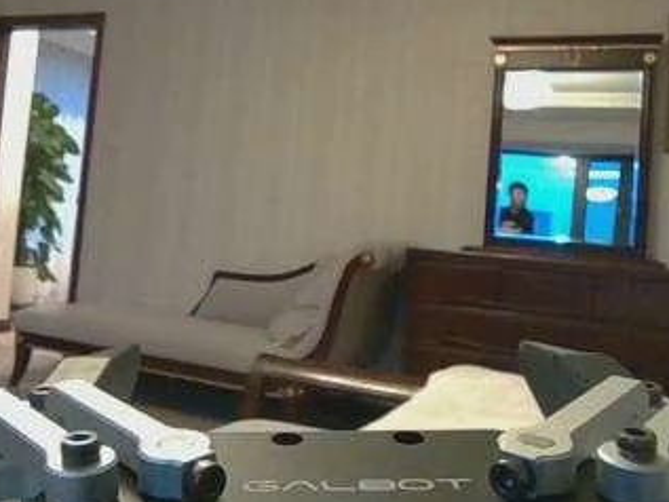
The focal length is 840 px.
Which is farther from the spot the photo was taken from, the spot at pixel x=32, y=207 or the spot at pixel x=85, y=112? Format: JSON
Answer:
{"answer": "spot at pixel x=32, y=207"}
From where this photo was taken, how far away is the spot at pixel x=32, y=365? Answer in metres. Format: JSON
Answer:
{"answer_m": 4.42}
What's the as-the-crow-flies distance from the spot at pixel x=452, y=176 to the spot at pixel x=55, y=121? Answer in metres. Format: JSON
Answer:
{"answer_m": 2.53}
